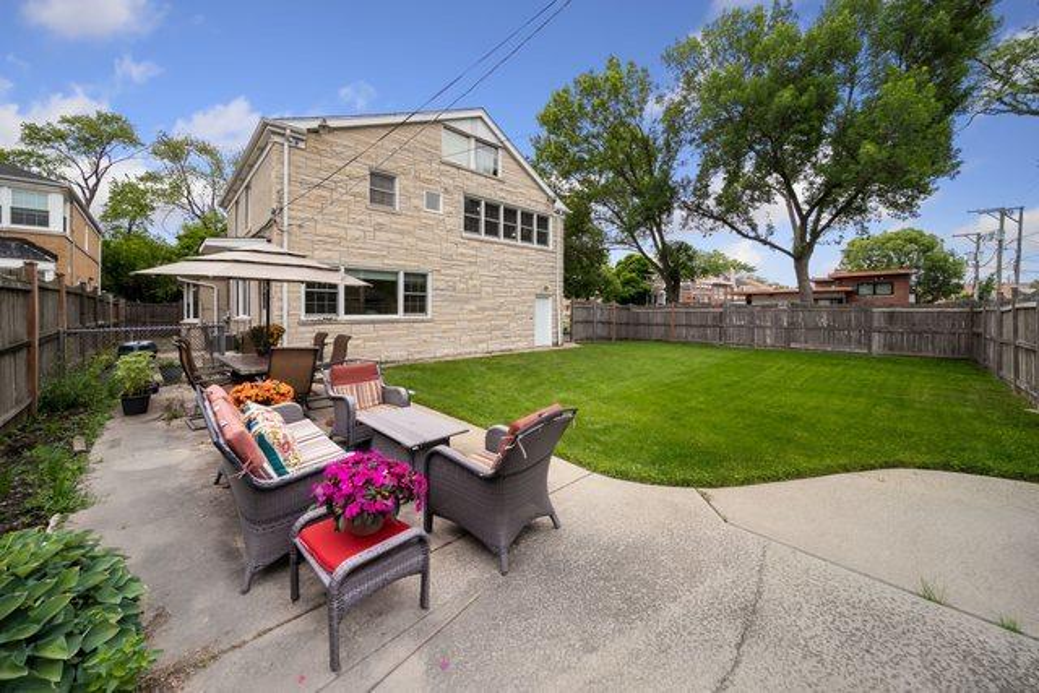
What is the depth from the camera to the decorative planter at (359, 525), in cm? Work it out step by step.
Opposite edges: (336, 524), (390, 518)
Physical span across the line of sight ≈ 31.8 cm
Span in pixels = √((390 - 336)² + (524 - 518)²) = 54 px
Focal length ≈ 440 px
Distance from the camera = focal length × physical span / span in pixels = 440 × 31.8 / 54 = 259.1 cm
